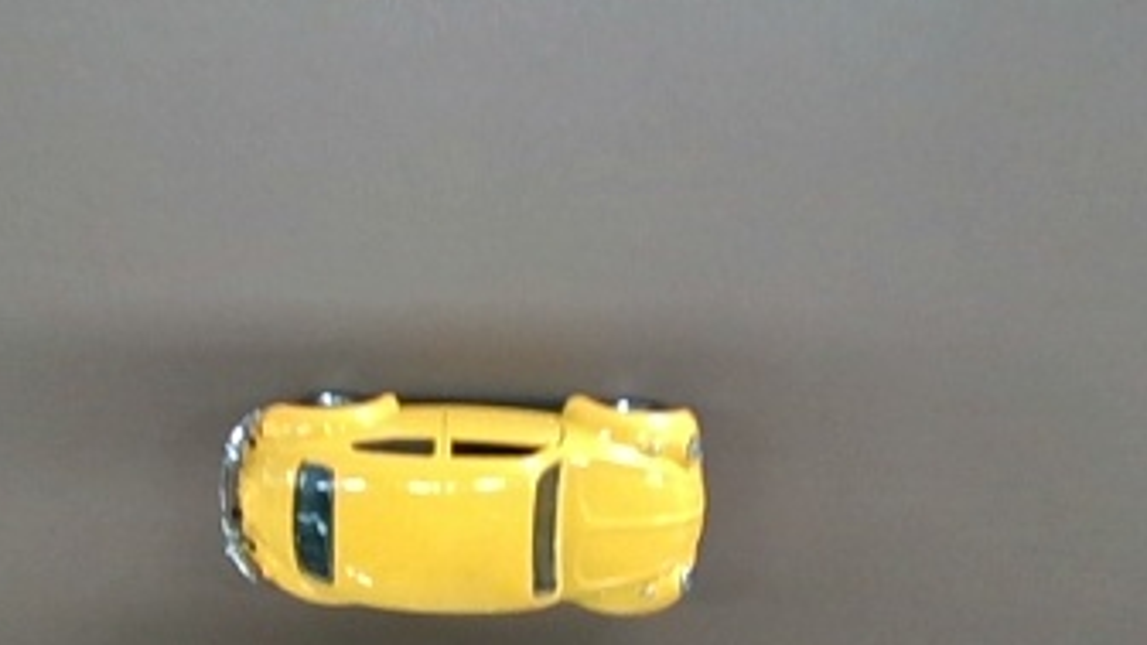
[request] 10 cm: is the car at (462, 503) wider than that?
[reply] No
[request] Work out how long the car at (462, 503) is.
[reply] 10.9 cm or so.
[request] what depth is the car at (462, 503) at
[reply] About 28.0 cm.
